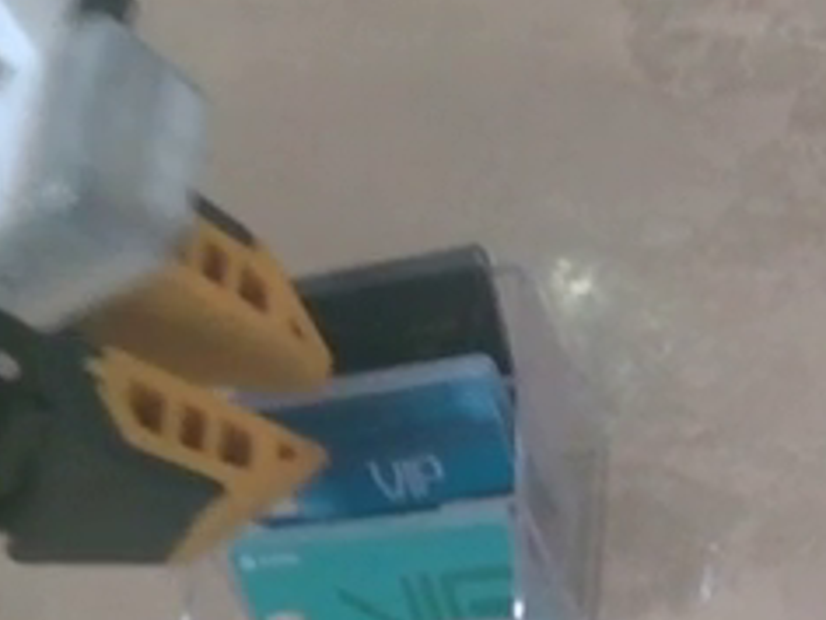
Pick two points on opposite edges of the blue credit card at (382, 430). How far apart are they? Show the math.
True size ≈ 4.0 cm
Endpoints: (373, 375), (396, 513)
Size in the image = √((396 − 373)² + (513 − 375)²) = 140 px
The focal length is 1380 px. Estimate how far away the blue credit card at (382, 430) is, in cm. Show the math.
Depth = focal length × true size ÷ size in the image = 1380 × 4.0 ÷ 140 = 39.4 cm
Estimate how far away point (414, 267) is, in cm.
38.3
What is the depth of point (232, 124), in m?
0.57
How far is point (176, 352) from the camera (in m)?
0.33
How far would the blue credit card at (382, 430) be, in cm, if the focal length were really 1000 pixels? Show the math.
Depth = focal length × true size ÷ size in the image = 1000 × 4.0 ÷ 140 = 28.6 cm
